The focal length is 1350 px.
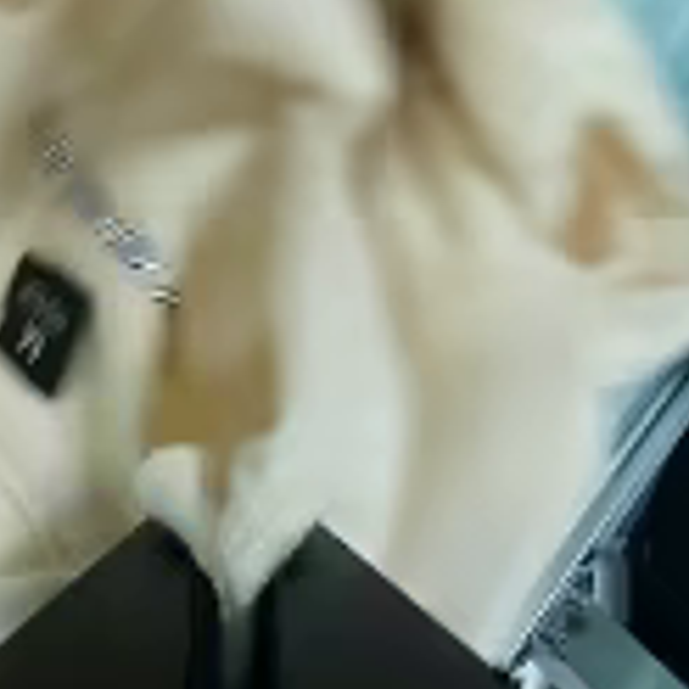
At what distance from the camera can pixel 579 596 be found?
541mm

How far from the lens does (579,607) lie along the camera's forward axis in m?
0.54

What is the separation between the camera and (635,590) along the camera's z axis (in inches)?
22.65

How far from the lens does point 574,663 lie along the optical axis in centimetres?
52.5

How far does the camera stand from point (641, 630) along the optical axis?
58.1cm

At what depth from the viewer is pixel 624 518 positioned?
556 millimetres

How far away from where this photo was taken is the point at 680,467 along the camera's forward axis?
1.849 feet
